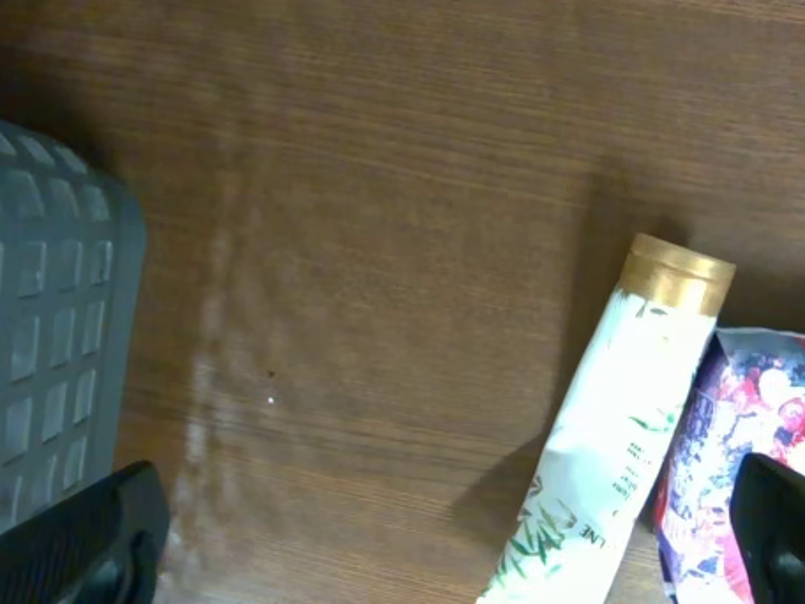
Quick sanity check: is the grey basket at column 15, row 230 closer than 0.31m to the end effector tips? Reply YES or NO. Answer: YES.
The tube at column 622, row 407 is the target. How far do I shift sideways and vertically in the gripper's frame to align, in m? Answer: Right 0.080m and down 0.097m.
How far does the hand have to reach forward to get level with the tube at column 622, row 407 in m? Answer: Around 0.146m.
